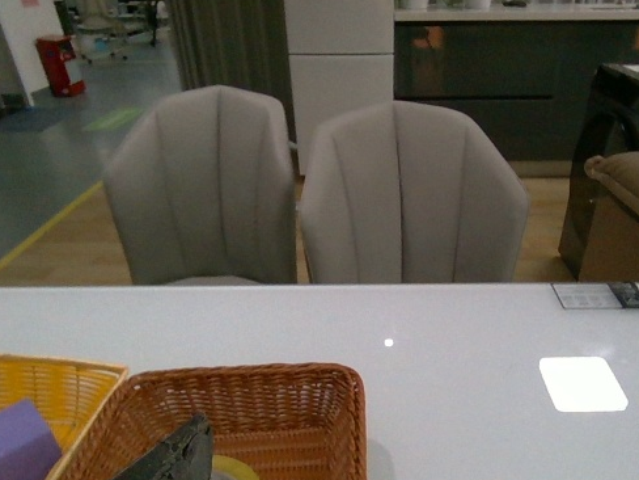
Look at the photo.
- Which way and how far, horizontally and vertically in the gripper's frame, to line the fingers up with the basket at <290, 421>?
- Left 10.5 centimeters, down 28.4 centimeters
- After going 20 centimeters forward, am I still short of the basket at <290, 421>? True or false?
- True
